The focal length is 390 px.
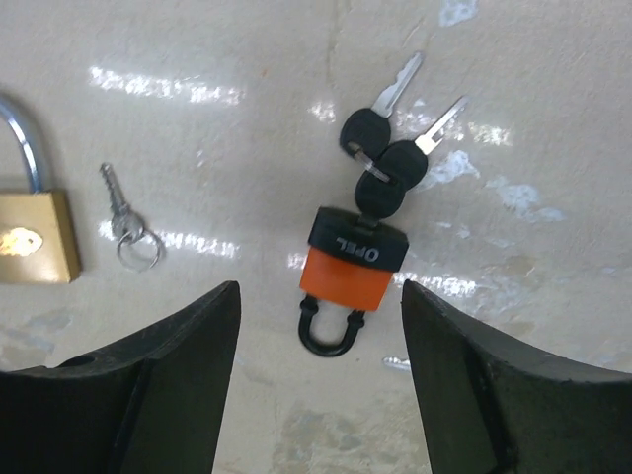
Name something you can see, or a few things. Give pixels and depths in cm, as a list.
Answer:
- orange padlock [345,274]: 18.5 cm

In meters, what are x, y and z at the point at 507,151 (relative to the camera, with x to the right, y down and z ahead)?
(0.086, -0.043, 0.182)

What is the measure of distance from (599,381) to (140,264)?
216mm

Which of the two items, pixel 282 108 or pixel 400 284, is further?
pixel 400 284

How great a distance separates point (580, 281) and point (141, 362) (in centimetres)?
20.8

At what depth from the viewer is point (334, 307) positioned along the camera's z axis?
0.707ft

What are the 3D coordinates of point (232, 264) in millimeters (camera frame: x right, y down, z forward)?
(-50, 12, 213)

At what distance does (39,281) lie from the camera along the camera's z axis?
0.690ft

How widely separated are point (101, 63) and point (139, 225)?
8.1cm

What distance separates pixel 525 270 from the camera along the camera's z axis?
19.9 cm

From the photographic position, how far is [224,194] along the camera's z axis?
0.20 m

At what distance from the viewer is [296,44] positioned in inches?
6.91

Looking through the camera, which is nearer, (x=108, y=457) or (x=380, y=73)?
(x=108, y=457)

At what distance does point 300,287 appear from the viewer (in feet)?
0.64

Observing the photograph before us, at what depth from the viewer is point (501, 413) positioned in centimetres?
6.7

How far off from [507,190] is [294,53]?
0.392 ft

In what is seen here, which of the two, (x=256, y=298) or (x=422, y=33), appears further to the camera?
(x=256, y=298)

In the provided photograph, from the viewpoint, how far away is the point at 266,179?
0.20 meters
